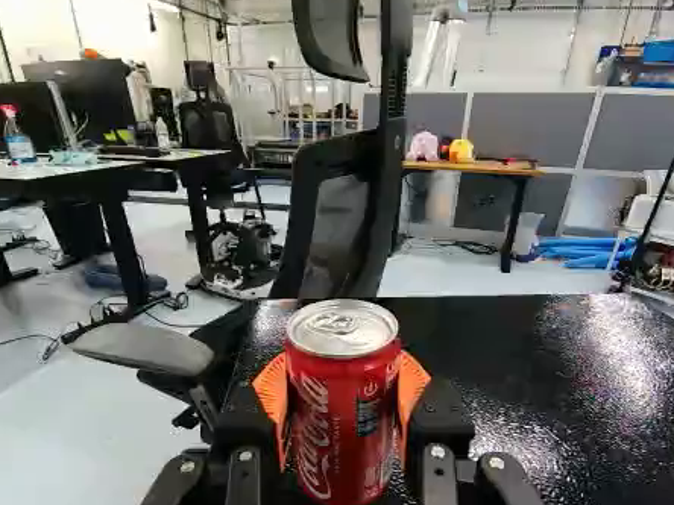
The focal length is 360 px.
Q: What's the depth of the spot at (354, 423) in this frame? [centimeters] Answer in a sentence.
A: The range from the camera to the spot at (354, 423) is 16.2 cm.
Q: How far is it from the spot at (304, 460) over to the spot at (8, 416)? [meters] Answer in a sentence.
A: The actual distance between the spot at (304, 460) and the spot at (8, 416) is close to 1.752 m.
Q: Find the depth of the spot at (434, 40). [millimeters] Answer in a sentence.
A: From the lens, the spot at (434, 40) is about 3068 mm away.
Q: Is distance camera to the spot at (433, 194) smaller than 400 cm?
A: yes
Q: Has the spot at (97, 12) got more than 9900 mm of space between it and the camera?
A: no
